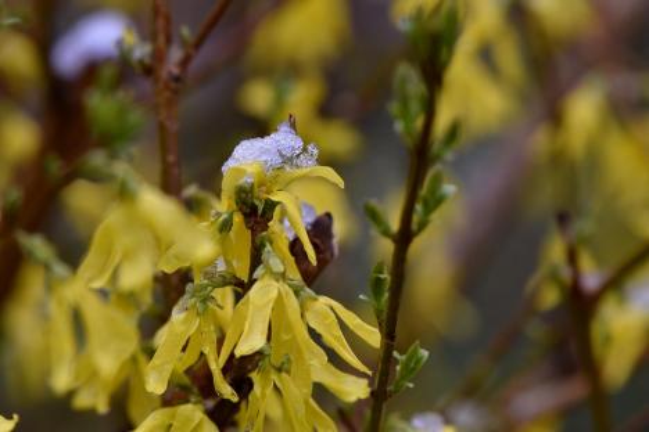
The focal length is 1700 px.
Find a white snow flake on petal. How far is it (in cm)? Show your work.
Location: (275, 151)
Endpoints: (232, 154), (316, 148)
Apparent span = sqrt((316 - 232)**2 + (154 - 148)**2) = 84 px
Actual span ~ 1.7 cm
Depth = focal length * actual span / apparent span = 1700 * 1.7 / 84 = 34.4 cm
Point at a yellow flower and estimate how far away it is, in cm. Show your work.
Location: (271, 182)
Endpoints: (237, 274), (294, 132)
Apparent span = sqrt((294 - 237)**2 + (274 - 132)**2) = 153 px
Actual span ~ 3.1 cm
Depth = focal length * actual span / apparent span = 1700 * 3.1 / 153 = 34.4 cm
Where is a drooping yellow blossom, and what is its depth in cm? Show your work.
Location: (297, 337)
Endpoints: (237, 305), (368, 371)
Apparent span = sqrt((368 - 237)**2 + (371 - 305)**2) = 147 px
Actual span ~ 2.9 cm
Depth = focal length * actual span / apparent span = 1700 * 2.9 / 147 = 33.5 cm
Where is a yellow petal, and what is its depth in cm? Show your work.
Location: (61, 344)
Endpoints: (60, 287), (63, 392)
Apparent span = sqrt((63 - 60)**2 + (392 - 287)**2) = 105 px
Actual span ~ 2.6 cm
Depth = focal length * actual span / apparent span = 1700 * 2.6 / 105 = 42.1 cm
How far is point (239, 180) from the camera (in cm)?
33.9
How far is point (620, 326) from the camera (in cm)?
56.4
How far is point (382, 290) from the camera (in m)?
0.345
